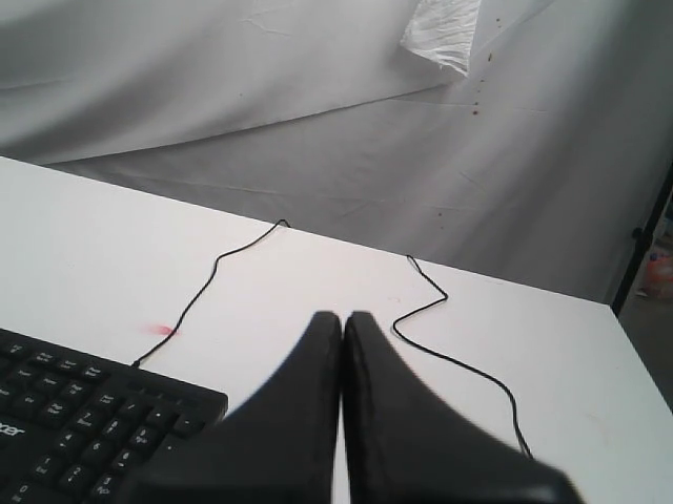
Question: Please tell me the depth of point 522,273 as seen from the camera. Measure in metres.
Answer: 1.28 m

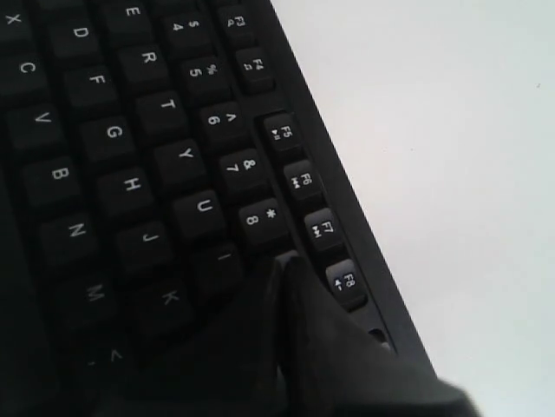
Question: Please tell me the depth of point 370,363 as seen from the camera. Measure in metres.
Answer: 0.07 m

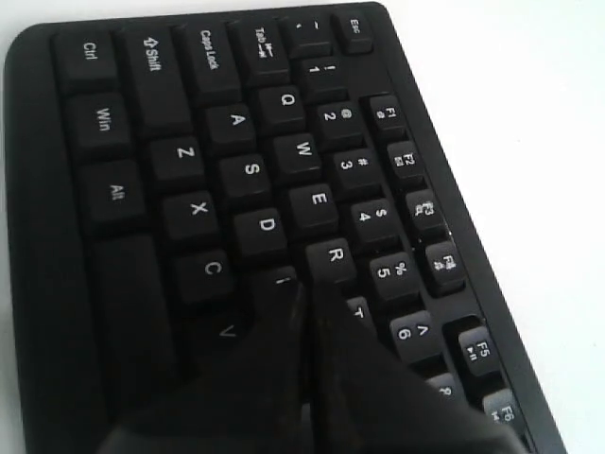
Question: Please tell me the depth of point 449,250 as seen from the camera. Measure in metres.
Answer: 0.16 m

